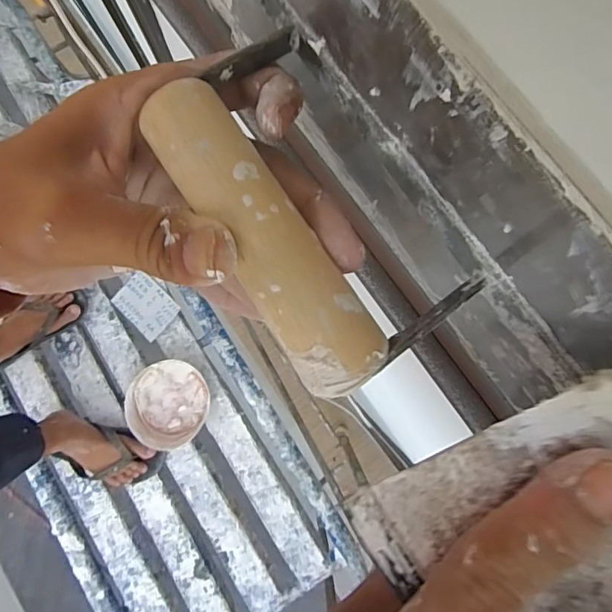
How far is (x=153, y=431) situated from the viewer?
1067 mm

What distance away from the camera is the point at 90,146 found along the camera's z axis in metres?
0.146

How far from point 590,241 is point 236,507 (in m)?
1.106

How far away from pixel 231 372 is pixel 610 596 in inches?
39.60

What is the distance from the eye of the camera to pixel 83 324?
42.99 inches

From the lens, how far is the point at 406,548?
0.152m

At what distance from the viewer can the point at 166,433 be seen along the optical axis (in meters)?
1.081

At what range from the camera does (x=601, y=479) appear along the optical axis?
11.6 cm

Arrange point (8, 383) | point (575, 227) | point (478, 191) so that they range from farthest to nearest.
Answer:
1. point (8, 383)
2. point (478, 191)
3. point (575, 227)

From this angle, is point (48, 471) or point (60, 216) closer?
point (60, 216)

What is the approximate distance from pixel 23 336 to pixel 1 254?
102.2cm

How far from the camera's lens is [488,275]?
0.148 metres

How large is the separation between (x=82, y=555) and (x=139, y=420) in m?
0.295

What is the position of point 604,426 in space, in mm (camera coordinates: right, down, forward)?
(70, 26, 119)

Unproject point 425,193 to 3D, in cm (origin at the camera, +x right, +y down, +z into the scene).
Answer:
(3.8, -3.7, 14.9)

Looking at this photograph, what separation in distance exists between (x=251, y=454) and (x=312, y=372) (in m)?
1.020

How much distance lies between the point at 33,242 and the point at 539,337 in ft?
0.487

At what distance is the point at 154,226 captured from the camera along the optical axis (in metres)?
0.139

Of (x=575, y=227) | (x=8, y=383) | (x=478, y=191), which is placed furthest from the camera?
(x=8, y=383)

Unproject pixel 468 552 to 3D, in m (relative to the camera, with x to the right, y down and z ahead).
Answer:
(0.040, 0.058, 0.130)

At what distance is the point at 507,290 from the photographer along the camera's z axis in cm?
14.7

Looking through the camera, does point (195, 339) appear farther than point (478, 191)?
Yes
